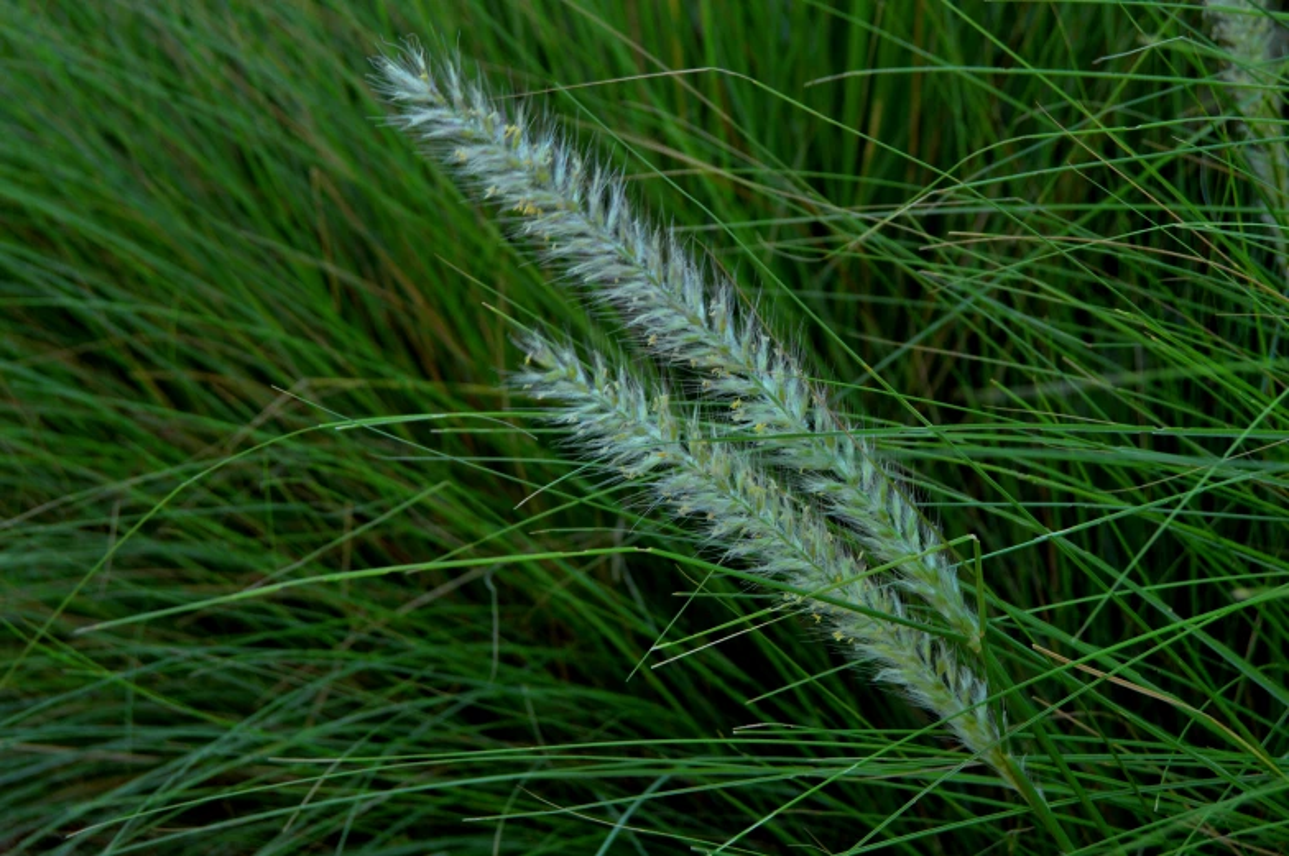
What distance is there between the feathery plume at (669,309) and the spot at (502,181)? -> 1.7 in.
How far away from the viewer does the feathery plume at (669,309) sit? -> 16.4 in.
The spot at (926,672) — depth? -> 16.0 in.
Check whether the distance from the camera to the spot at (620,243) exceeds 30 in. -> No.
